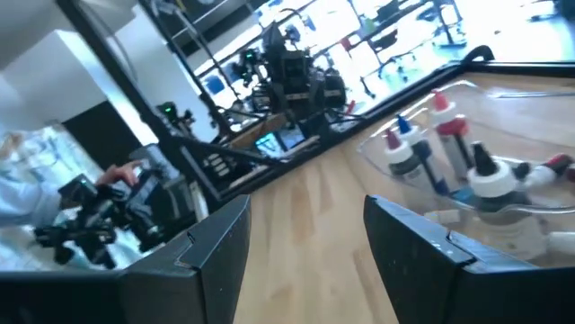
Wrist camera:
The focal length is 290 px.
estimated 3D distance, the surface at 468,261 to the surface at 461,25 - 4519 millimeters
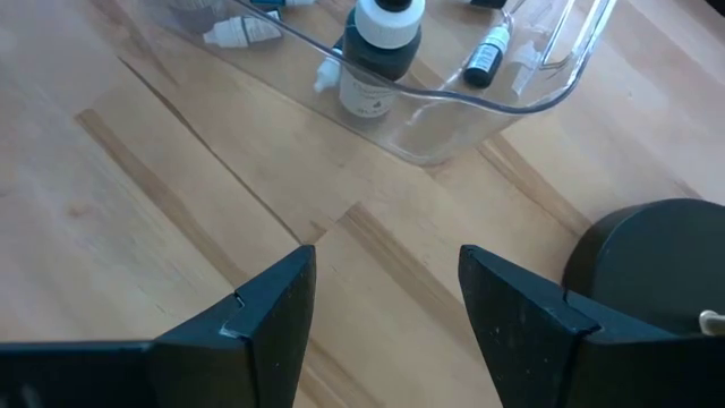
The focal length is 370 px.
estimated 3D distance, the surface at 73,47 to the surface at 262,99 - 120 millimeters
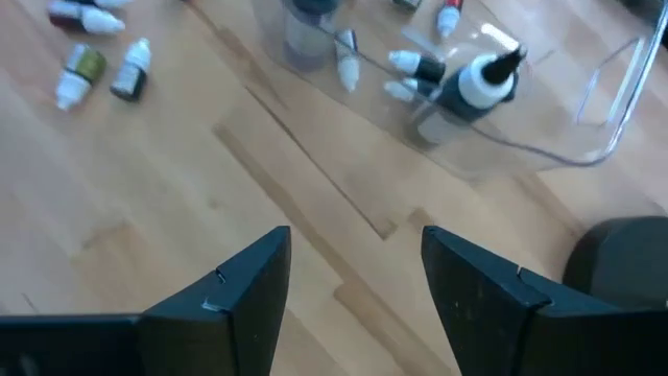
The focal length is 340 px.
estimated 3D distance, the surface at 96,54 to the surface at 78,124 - 53 millimeters
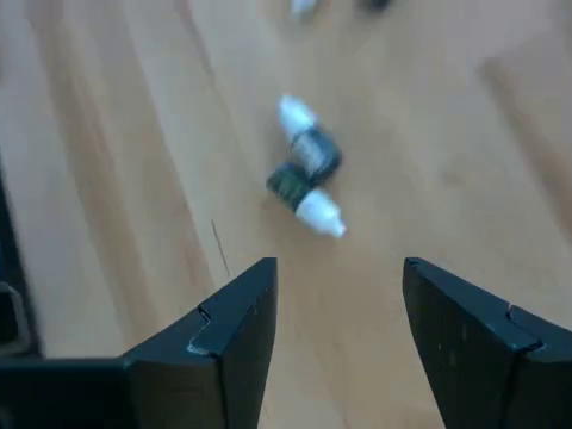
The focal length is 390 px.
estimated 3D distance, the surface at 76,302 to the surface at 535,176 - 286 millimeters
